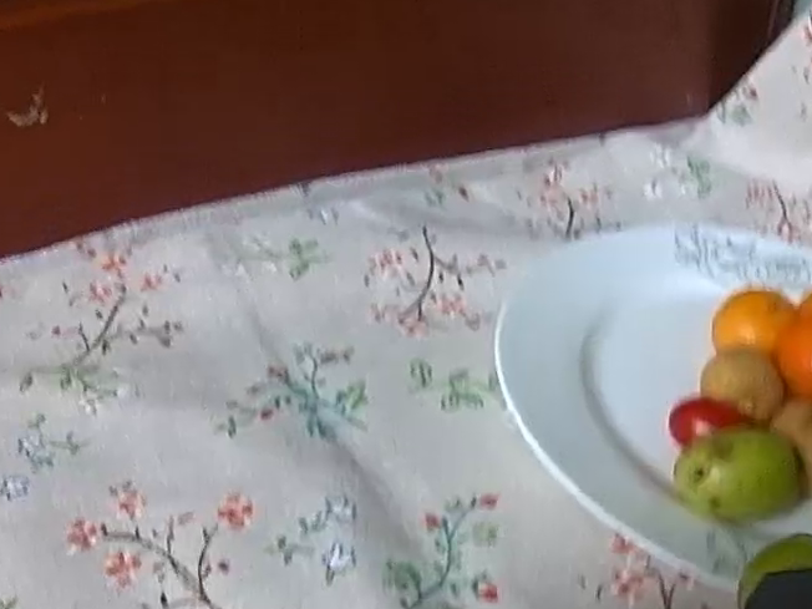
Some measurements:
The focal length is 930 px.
Pulling the white plate at (604, 335) toward the side edge of the photo it's farthest from: left or right?
=> left
Is the strip of image to the left of the white plate at (604, 335) narrower than the strip to its right?
=> no
